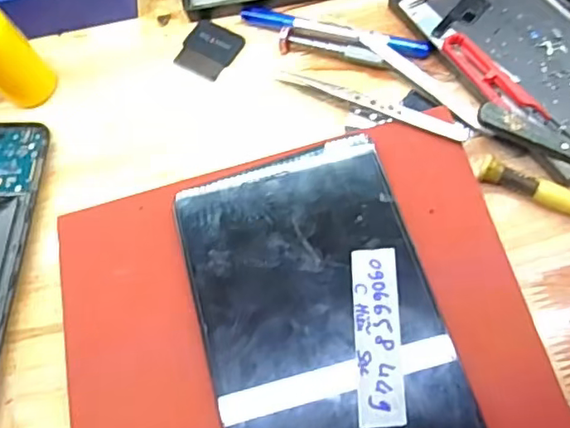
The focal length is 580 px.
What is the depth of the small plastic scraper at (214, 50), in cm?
40.4
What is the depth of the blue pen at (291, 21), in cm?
38.9
